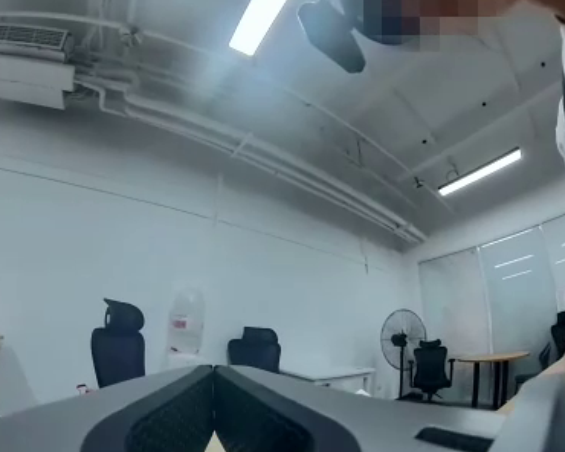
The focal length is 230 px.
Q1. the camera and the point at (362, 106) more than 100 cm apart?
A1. Yes.

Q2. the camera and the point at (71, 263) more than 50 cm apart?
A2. Yes.

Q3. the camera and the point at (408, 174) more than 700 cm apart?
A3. No.

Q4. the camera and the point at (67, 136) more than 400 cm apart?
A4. No.

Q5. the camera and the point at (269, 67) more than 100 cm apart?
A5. Yes.

